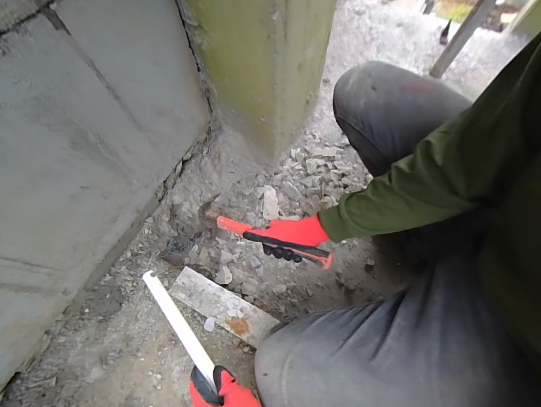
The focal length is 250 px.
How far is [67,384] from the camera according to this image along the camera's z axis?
17.93 inches

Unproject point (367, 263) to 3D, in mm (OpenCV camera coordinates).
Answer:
(261, 161, 680)

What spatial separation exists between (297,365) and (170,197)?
0.471 metres

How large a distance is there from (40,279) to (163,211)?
0.837 feet

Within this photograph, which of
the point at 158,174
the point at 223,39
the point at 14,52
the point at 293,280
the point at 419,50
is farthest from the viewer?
the point at 419,50

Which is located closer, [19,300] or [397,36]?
[19,300]

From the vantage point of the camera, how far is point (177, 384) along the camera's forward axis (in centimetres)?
45.2

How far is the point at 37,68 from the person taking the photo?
295 mm

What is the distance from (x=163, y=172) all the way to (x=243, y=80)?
0.269 m

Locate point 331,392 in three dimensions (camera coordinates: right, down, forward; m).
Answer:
(0.073, 0.225, 0.301)

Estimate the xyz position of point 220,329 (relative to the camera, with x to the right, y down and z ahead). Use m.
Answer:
(-0.096, 0.240, 0.482)

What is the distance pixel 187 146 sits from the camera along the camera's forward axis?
61.5 cm

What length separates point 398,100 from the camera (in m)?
0.401

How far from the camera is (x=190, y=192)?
671mm

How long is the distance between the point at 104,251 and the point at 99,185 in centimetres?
15.1

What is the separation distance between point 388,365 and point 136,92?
547 mm

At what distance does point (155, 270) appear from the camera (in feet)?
1.763

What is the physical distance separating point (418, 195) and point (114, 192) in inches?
20.20

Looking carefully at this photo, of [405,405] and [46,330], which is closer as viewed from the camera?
[405,405]

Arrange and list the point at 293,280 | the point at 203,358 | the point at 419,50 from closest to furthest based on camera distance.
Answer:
1. the point at 203,358
2. the point at 293,280
3. the point at 419,50

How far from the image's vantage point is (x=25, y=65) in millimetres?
284

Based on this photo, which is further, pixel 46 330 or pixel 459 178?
pixel 46 330

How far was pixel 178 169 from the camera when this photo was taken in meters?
0.621
